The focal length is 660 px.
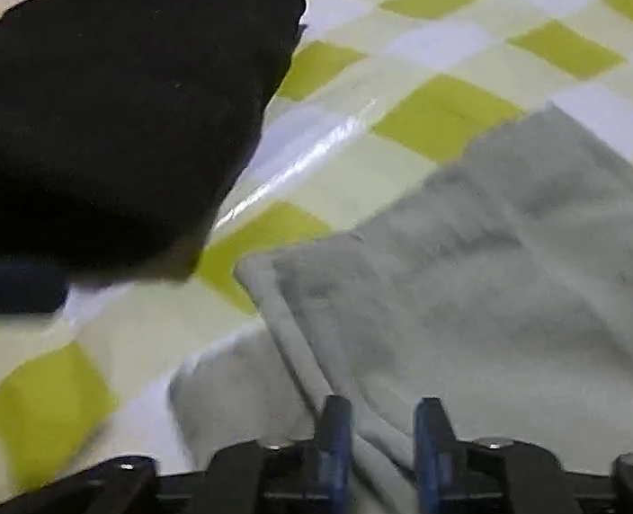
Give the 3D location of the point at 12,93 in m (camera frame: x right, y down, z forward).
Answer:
(-0.169, -0.089, 0.337)

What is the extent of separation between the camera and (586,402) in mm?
173

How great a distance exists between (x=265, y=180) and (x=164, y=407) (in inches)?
5.30

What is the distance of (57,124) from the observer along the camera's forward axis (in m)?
0.302

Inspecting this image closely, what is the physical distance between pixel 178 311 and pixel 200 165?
7.3cm

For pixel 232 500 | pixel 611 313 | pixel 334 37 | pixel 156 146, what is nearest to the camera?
pixel 232 500

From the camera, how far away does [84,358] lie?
251mm

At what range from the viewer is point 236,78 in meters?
0.350

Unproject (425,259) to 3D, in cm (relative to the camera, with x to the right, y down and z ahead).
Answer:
(3.5, 0.1, 21.2)

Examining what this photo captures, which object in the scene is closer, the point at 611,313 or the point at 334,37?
the point at 611,313

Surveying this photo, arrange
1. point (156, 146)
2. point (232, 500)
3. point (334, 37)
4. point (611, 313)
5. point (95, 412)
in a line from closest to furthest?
point (232, 500) < point (611, 313) < point (95, 412) < point (156, 146) < point (334, 37)

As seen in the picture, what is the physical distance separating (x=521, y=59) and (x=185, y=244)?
211 mm

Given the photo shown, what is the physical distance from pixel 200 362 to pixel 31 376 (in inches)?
3.06

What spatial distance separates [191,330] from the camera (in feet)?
0.826

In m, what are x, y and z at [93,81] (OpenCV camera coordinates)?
(-0.121, -0.093, 0.340)

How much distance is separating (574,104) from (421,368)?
0.199 metres

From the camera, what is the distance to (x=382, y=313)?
20.2 cm

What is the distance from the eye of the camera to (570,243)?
0.653 feet

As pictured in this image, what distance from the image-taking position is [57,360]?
9.96 inches

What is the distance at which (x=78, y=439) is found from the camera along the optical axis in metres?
0.223

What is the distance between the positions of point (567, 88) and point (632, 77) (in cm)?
5.0

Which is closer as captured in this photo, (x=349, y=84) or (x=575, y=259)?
(x=575, y=259)

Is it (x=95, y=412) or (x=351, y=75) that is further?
(x=351, y=75)
